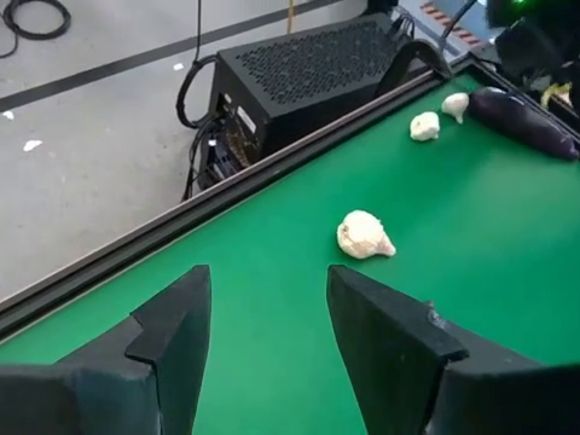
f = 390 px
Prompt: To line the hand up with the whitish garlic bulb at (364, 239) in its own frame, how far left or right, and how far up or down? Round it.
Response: Right 11 cm, down 9 cm.

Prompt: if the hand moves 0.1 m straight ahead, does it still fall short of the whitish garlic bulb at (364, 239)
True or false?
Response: True.

